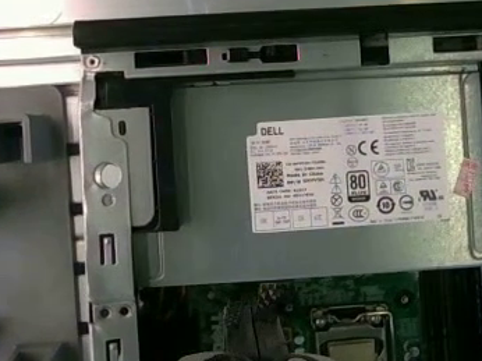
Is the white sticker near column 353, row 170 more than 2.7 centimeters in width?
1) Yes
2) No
1

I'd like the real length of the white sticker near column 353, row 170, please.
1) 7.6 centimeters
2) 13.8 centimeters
1

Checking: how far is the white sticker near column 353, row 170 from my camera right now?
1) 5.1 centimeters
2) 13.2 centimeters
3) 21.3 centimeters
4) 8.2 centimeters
3

